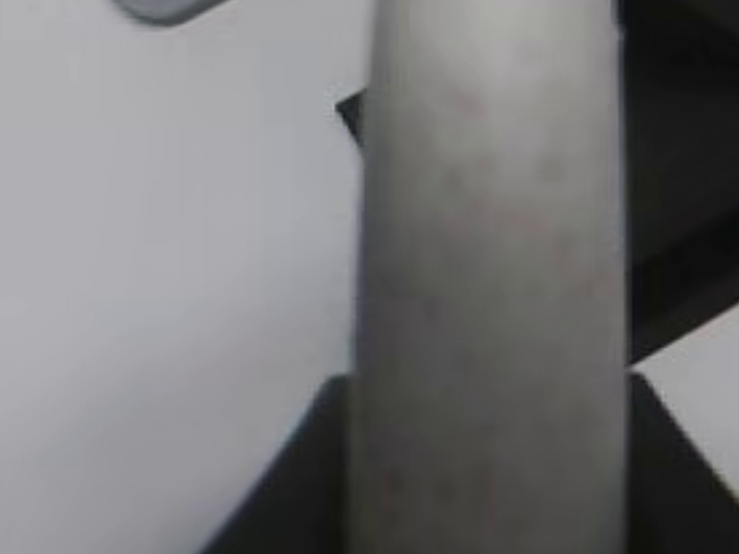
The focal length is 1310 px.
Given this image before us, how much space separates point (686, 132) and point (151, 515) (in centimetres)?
17.4

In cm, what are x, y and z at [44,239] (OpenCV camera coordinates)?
(-7.8, -0.9, 32.6)

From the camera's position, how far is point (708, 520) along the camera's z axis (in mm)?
90

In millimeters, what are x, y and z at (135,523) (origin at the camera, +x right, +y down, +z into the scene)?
(-58, 62, 344)

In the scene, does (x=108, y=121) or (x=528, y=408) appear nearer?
(x=528, y=408)

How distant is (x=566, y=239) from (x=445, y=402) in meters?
0.012

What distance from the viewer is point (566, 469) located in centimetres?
7.9

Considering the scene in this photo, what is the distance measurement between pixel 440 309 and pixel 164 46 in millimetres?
252

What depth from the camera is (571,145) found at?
0.254 feet

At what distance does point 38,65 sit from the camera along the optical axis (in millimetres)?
316

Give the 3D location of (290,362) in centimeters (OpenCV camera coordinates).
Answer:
(-2.0, 2.1, 33.6)

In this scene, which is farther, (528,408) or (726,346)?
(726,346)

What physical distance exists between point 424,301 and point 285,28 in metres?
0.248

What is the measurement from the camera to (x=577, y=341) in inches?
3.07

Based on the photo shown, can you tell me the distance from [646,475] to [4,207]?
0.253 m

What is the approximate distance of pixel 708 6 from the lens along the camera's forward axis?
291 millimetres

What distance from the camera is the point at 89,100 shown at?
1.046ft

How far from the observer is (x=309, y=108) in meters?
0.321

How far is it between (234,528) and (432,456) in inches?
0.80

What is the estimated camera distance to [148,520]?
0.344m
